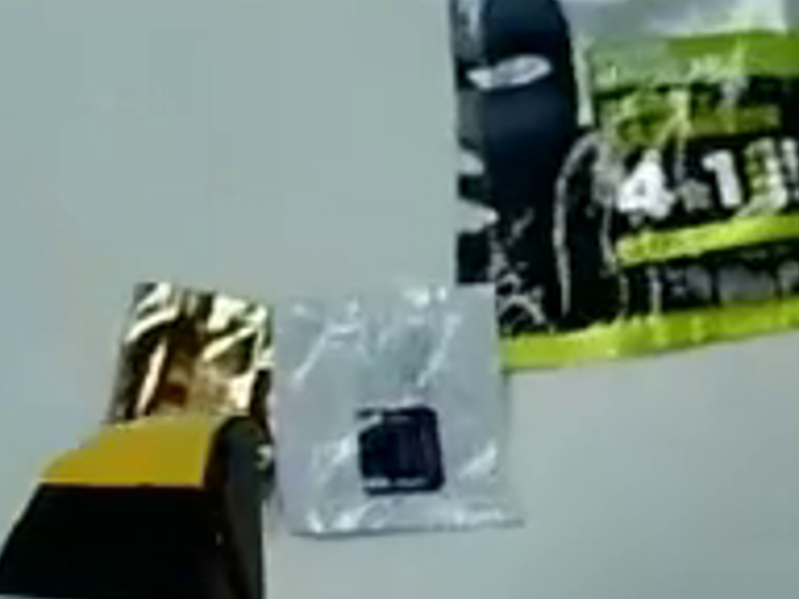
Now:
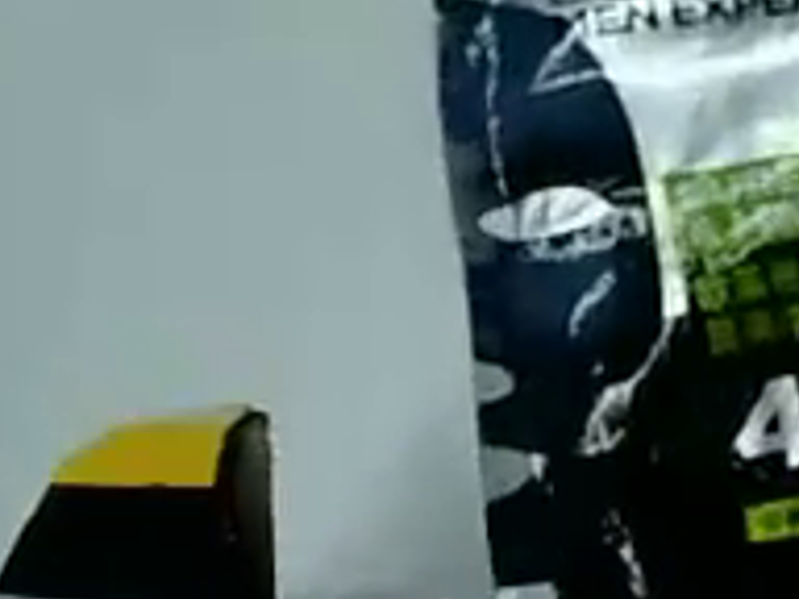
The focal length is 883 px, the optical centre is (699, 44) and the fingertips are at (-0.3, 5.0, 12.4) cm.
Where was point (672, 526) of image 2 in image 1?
[572, 253]
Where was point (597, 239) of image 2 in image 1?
[540, 85]
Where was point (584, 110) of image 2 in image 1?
[537, 14]
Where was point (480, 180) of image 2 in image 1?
[469, 56]
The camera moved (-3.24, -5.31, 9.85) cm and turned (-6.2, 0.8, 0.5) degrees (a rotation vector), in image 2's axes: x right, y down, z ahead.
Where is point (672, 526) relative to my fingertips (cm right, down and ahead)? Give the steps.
Same point in image 1: (572, 253)
Lens distortion: too large to triangulate
Estimated depth ~ 13.8 cm
Right of the camera ~ -0.5 cm
Down from the camera ~ 8.4 cm
Offset = (right, down, depth) - fingertips = (-0.5, 8.4, 13.8) - (-0.3, 5.0, 12.4) = (-0.2, 3.4, 1.4) cm
Would the fingertips close on that exact spot? no
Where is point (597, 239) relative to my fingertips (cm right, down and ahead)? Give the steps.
Same point in image 1: (540, 85)
Lens distortion: small
Without the rotation = (540, 85) rotated by (6.2, -0.8, -0.5) degrees = (527, -9)
Disparity in y = -9 - 239 = -248 px
Pixels from centre = -9 - 44 = -53 px
Depth = (focal length * move down - pixels from centre * move ahead) / disparity = (883 * (-5.31) - (-53) * 9.85) / (-248) = (-4688.73 - (-522.05)) / (-248) = -4166.68 / (-248) = 16.8 cm
Right of the camera = (x - centre x) * depth / focal length = (597 - 699) * 16.8 / 883 = -1.9 cm
Down from the camera = (y - centre y) * depth / focal length = (239 - 44) * 16.8 / 883 = 3.7 cm
Offset = (right, down, depth) - fingertips = (-1.9, 3.7, 16.8) - (-0.3, 5.0, 12.4) = (-1.6, -1.3, 4.4) cm
Would the fingertips close on that exact spot? no
